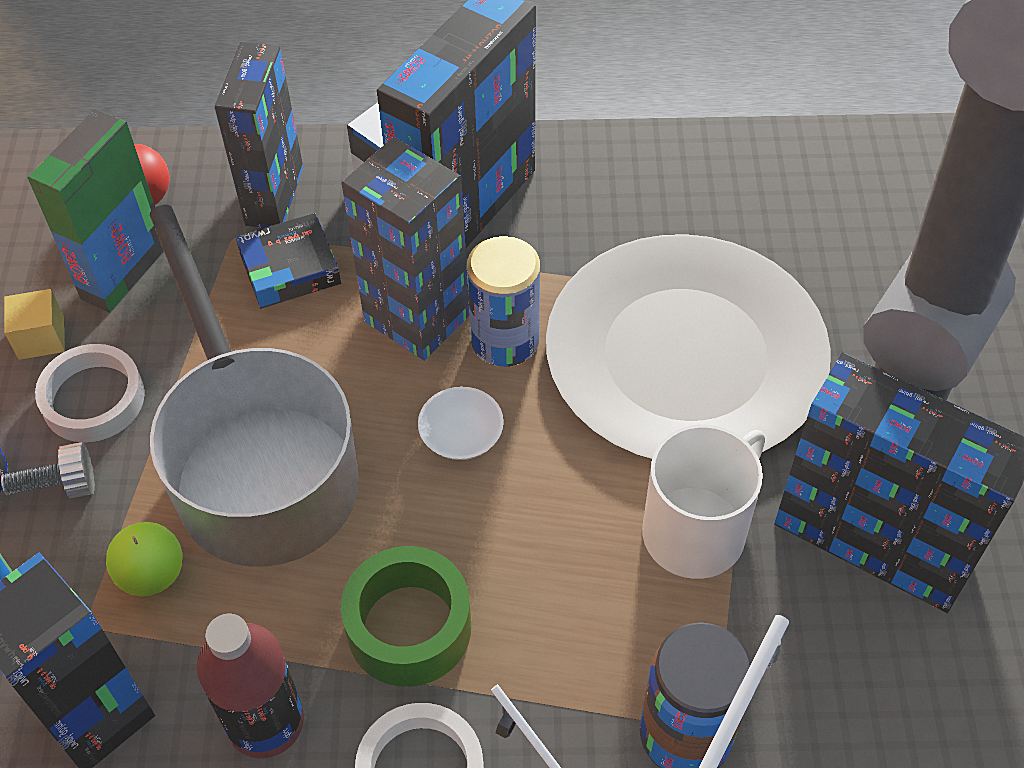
<question>distance from camera to the block at x=34, y=324?</question>
<answer>Somewhere near 1.30 metres.</answer>
<question>How far does the camera sit from the box at x=66, y=665?</question>
<answer>The box at x=66, y=665 sits about 0.98 metres away.</answer>
<question>Tell me how far into the scene point x=413, y=314 sits, measured from the camera.</question>
<answer>Point x=413, y=314 sits about 1.27 metres away.</answer>
<question>Is point x=256, y=538 farther from the camera than point x=506, y=182? (yes/no)</question>
<answer>no</answer>
<question>For this image, is the camera closer to point x=532, y=690 or not, when compared with point x=299, y=115? (yes/no)</question>
<answer>yes</answer>
<question>Which sits further from the lens, point x=944, y=19 or point x=77, y=390?</question>
<answer>I'd go with point x=944, y=19.</answer>
